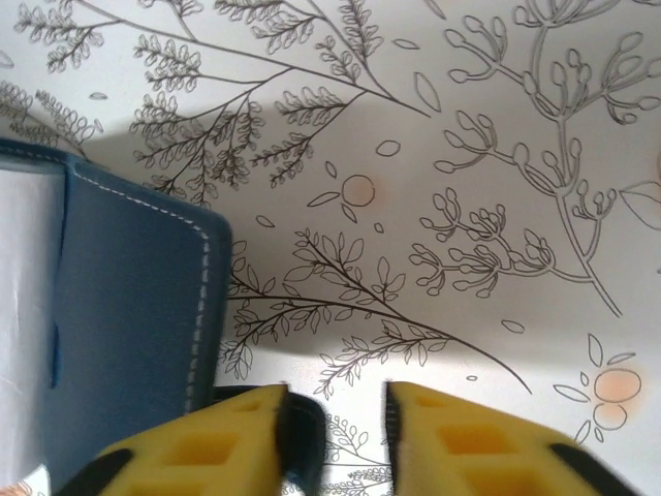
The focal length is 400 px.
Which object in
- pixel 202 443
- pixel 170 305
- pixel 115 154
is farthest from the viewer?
pixel 115 154

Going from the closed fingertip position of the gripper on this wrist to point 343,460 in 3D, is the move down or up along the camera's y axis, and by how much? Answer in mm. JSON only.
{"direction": "down", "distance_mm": 33}

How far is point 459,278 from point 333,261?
0.036 metres

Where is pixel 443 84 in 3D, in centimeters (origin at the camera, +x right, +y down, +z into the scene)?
(2.8, -4.2, 10.4)

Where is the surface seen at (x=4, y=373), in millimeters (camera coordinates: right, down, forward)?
(-93, 35, 112)

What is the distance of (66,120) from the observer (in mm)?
114

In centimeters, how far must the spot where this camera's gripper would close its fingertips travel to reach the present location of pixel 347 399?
3.3

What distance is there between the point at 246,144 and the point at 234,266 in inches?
1.38

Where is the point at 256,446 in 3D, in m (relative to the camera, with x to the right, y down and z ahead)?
(-0.012, 0.031, 0.063)

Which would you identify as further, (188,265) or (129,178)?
(129,178)

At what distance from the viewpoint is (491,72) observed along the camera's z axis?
4.02 inches

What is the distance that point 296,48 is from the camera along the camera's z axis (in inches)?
4.14

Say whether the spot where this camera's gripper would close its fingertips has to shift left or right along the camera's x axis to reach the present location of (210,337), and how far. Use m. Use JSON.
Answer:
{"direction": "left", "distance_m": 0.030}

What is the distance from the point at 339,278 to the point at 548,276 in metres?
0.058

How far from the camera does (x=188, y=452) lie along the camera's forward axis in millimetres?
68

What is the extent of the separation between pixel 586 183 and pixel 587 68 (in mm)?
29

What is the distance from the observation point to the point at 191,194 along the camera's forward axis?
11.6 centimetres

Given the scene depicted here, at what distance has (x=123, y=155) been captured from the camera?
115 millimetres

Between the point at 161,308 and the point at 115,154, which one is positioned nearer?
the point at 161,308

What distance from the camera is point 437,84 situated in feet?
0.341

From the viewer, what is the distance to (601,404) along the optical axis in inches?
4.62

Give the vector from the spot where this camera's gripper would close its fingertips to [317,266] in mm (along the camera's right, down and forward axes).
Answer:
(-6, -30, 23)

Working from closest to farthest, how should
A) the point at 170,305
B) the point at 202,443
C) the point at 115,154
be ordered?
the point at 202,443 → the point at 170,305 → the point at 115,154

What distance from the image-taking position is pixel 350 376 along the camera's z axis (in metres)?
0.123

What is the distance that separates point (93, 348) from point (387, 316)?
0.266 feet
